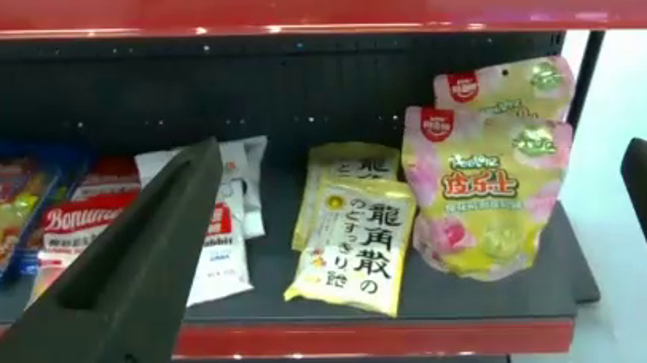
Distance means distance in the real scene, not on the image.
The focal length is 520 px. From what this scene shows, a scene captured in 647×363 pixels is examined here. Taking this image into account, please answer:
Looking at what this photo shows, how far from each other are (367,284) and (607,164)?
3.392 feet

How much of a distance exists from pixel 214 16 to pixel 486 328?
1.495 feet

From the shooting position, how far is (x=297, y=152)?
0.804 metres

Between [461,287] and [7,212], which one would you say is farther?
[7,212]

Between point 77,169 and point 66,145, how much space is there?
48mm

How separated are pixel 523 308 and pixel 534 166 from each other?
17.7 centimetres

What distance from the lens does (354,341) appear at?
60.5 cm

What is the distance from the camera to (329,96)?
2.429ft

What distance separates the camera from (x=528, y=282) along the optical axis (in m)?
0.607

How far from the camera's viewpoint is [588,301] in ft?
3.543

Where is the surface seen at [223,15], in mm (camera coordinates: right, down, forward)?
(-56, -96, 309)

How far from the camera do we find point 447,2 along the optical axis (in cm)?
29.3

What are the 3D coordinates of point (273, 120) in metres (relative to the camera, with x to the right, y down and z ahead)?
(-0.071, -0.090, 0.781)

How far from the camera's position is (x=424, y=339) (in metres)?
0.596

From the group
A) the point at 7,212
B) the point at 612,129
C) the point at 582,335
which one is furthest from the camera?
the point at 612,129

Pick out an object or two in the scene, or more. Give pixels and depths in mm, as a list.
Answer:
- yellow packet (357, 247): 639 mm

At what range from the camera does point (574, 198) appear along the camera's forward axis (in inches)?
50.11

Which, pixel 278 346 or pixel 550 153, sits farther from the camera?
pixel 278 346
